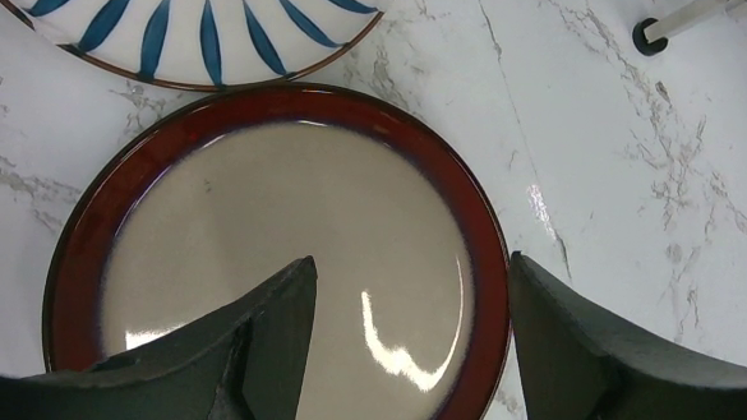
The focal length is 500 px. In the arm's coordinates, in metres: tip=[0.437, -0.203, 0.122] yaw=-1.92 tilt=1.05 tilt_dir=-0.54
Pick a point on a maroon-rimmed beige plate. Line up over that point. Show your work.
Maroon-rimmed beige plate: at (257, 231)
Going straight down, the gripper lands at: (347, 274)
Offset right in the picture ≈ -0.044 m
Offset up in the picture ≈ 0.019 m
Picture right, in the arm's axes = (cos(yaw), sin(yaw)) = (cos(-1.92), sin(-1.92)) = (-0.342, -0.940)
Picture up, in the arm's axes = (-sin(yaw), cos(yaw)) = (0.940, -0.342)
Move = offset right * picture right + offset up * picture up = -0.044 * (-0.342, -0.940) + 0.019 * (0.940, -0.342) = (0.033, 0.035) m
New position = tip + move = (0.437, -0.203) + (0.033, 0.035) = (0.470, -0.168) m
Length of the move = sqrt(0.033^2 + 0.035^2) = 0.048 m
Lined up already (within 0.02 m)? 0.048 >= 0.02, so no
